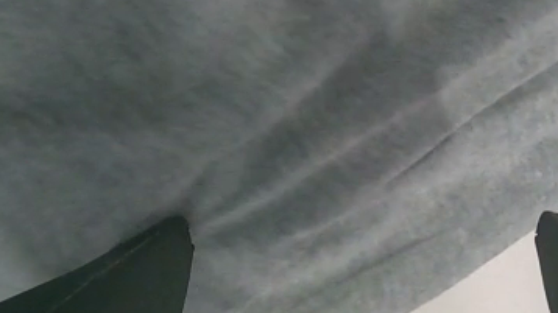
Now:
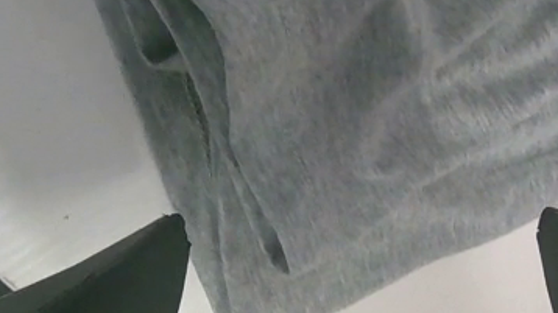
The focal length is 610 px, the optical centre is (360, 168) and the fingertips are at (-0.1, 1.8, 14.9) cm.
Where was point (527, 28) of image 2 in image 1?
[255, 169]
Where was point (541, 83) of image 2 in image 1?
[290, 223]
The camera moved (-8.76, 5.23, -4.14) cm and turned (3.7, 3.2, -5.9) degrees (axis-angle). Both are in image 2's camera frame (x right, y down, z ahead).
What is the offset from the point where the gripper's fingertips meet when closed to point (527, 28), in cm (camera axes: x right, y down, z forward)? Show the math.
Match in image 1: (255, 169)
Lens distortion: small
Corrected for the turn = (255, 169) rotated by (-3.7, -3.2, 5.9) degrees = (218, 196)
Parallax in x = 218 − 527 = -309 px
Pixels from centre = 218 − 360 = -142 px
Depth = (focal length × move right − pixels from centre × move ahead) ÷ parallax = (610 × (-8.76) − (-142) × (-4.14)) ÷ (-309) = (-5343.6 − 587.88) ÷ (-309) = -5931.48 ÷ (-309) = 19.2 cm
Right of the camera = (x − centre x) × depth ÷ focal length = (527 − 360) × 19.2 ÷ 610 = 5.3 cm
Down from the camera = (y − centre y) × depth ÷ focal length = (28 − 168) × 19.2 ÷ 610 = -4.4 cm
Offset = (right, down, depth) − fingertips = (5.3, -4.4, 19.2) − (-0.1, 1.8, 14.9) = (5.4, -6.2, 4.3) cm
Is that point where the fingertips would close? no
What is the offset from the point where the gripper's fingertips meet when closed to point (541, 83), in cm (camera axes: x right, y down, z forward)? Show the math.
Match in image 1: (290, 223)
Lens distortion: small
Corrected for the turn = (290, 223) rotated by (-3.7, -3.2, 5.9) degrees = (247, 254)
Parallax in x = 247 − 541 = -294 px
Pixels from centre = 247 − 360 = -113 px
Depth = (focal length × move right − pixels from centre × move ahead) ÷ parallax = (610 × (-8.76) − (-113) × (-4.14)) ÷ (-294) = (-5343.6 − 467.82) ÷ (-294) = -5811.42 ÷ (-294) = 19.8 cm
Right of the camera = (x − centre x) × depth ÷ focal length = (541 − 360) × 19.8 ÷ 610 = 5.9 cm
Down from the camera = (y − centre y) × depth ÷ focal length = (83 − 168) × 19.8 ÷ 610 = -2.8 cm
Offset = (right, down, depth) − fingertips = (5.9, -2.8, 19.8) − (-0.1, 1.8, 14.9) = (6.0, -4.6, 4.9) cm
Is that point where the fingertips would close? no
